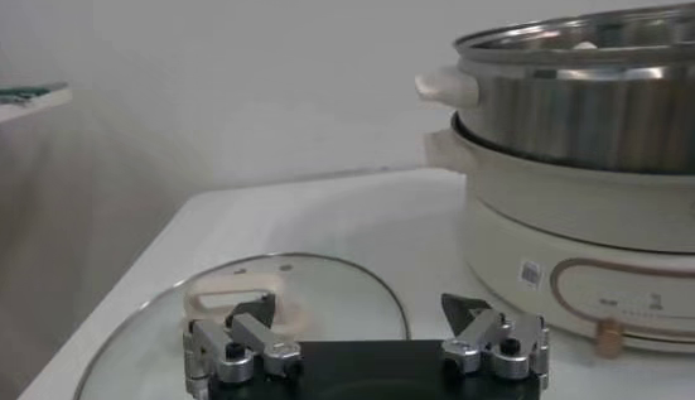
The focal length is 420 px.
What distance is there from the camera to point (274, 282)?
13.51 inches

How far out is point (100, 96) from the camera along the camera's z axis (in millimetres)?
676

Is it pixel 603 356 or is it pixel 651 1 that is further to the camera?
pixel 651 1

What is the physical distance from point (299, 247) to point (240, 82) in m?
0.31

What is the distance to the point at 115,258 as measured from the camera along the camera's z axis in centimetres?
79.9

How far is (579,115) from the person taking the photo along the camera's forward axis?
0.26 metres

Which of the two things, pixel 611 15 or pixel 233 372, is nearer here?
pixel 233 372

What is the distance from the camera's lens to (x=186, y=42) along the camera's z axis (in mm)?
639

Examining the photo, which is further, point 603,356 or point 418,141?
point 418,141

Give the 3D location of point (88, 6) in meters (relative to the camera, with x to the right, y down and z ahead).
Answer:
(-0.395, -0.294, 0.622)

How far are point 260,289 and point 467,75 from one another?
24.0 cm

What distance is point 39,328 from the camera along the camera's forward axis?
0.88m

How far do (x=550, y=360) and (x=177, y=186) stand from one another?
25.26 inches

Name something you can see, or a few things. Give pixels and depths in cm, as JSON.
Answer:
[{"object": "steamer", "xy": [612, 95], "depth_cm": 24.6}]

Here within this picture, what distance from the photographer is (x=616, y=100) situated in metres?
0.25

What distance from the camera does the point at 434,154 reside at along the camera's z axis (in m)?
0.38

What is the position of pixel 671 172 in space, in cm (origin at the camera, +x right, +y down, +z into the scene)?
(18.8, -1.6, 24.6)

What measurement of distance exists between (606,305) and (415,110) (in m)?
0.44
